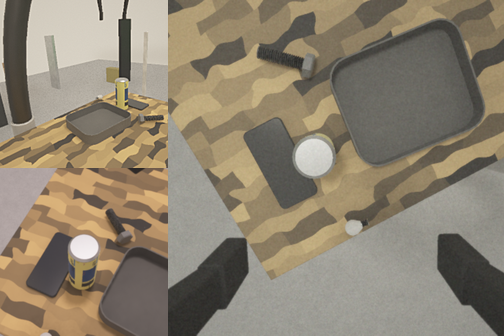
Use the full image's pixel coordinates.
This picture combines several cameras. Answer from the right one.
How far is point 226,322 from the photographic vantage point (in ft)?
4.585

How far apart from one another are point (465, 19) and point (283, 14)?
283mm

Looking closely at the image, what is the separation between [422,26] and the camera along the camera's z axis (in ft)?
1.469

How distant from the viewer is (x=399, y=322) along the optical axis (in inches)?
55.81

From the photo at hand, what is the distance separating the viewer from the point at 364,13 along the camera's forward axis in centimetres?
47.0

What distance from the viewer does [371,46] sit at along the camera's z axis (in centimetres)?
44.3

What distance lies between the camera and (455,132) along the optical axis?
1.574ft

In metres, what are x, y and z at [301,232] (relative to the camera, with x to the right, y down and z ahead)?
(-0.059, 0.110, 0.515)

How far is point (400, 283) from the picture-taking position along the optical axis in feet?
4.567

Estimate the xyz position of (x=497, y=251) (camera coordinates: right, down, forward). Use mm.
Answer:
(737, 382, 1382)

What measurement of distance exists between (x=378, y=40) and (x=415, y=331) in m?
1.393

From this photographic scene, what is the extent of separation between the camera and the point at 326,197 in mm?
508

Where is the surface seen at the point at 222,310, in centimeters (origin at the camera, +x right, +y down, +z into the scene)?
(-52.2, 65.4, 138.9)

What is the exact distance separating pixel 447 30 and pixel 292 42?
0.786 ft

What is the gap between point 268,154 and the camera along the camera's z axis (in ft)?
1.600

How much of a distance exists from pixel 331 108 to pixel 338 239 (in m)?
0.222

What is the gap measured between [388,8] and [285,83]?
0.197m
